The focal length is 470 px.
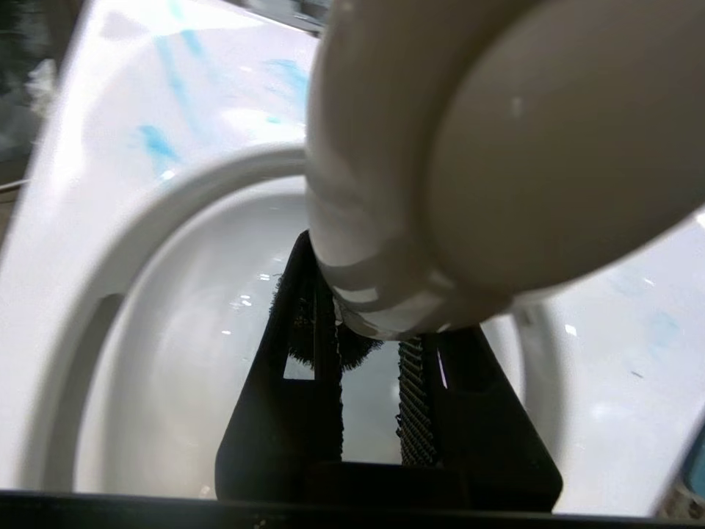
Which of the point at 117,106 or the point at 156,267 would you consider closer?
the point at 117,106

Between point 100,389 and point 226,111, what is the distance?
198 mm

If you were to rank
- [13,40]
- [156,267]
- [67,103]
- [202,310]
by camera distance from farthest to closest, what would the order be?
[13,40] → [202,310] → [156,267] → [67,103]

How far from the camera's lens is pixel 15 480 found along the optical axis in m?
0.241

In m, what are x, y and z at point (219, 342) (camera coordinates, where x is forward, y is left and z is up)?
(0.381, 0.109, -0.063)

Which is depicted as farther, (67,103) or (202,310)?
(202,310)

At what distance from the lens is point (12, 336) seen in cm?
24.1

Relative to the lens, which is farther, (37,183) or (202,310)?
(202,310)

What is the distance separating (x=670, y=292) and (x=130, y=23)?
313 mm

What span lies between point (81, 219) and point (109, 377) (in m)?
0.117

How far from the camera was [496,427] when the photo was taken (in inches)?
3.15

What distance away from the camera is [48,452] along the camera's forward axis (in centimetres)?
26.5

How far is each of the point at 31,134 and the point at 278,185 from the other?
29.6 cm

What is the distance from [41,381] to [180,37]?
0.200 m

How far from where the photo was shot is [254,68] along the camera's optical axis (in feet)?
0.806

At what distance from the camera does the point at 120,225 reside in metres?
0.247

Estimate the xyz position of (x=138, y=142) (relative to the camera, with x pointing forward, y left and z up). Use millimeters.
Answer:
(246, 115, 65)

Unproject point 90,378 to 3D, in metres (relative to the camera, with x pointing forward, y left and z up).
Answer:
(0.290, 0.167, -0.073)

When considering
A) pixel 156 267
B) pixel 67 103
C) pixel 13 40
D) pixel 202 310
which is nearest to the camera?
pixel 67 103

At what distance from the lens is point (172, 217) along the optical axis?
0.901 ft

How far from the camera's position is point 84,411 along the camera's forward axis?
0.959ft

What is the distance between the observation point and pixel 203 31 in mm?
244

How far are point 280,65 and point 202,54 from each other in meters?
0.042
